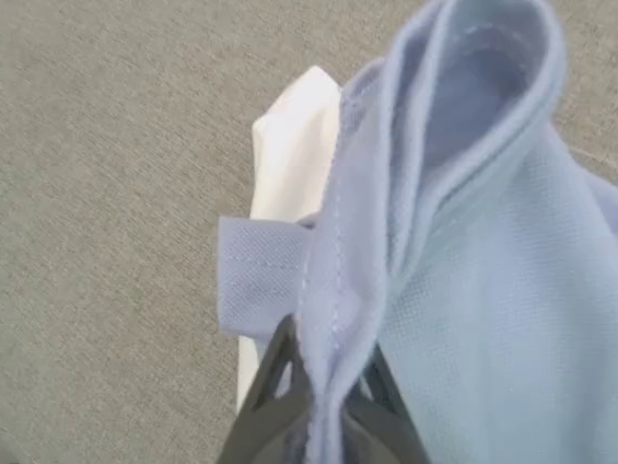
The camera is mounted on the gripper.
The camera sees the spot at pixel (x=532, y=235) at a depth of 13.1cm.
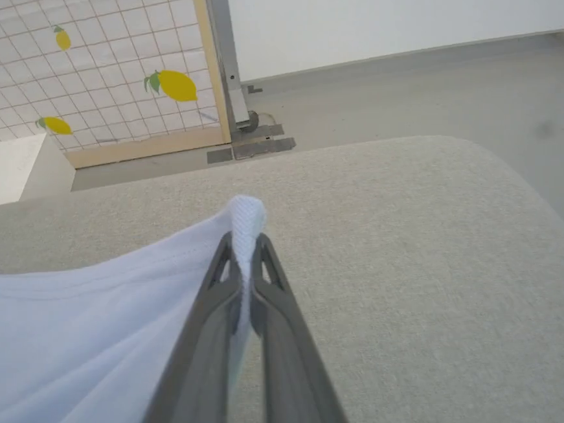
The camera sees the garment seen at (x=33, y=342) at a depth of 22.5cm.
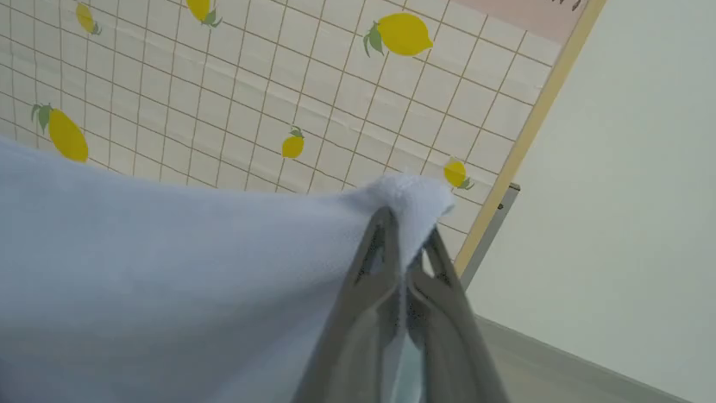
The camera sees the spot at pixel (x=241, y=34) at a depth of 58.0cm.
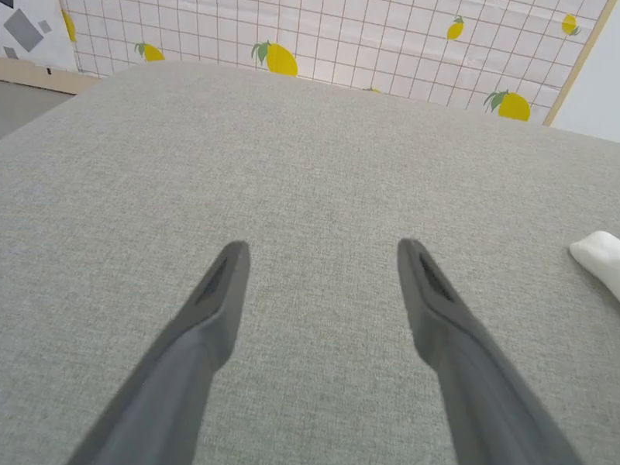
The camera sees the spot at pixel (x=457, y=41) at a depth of 83.8cm.
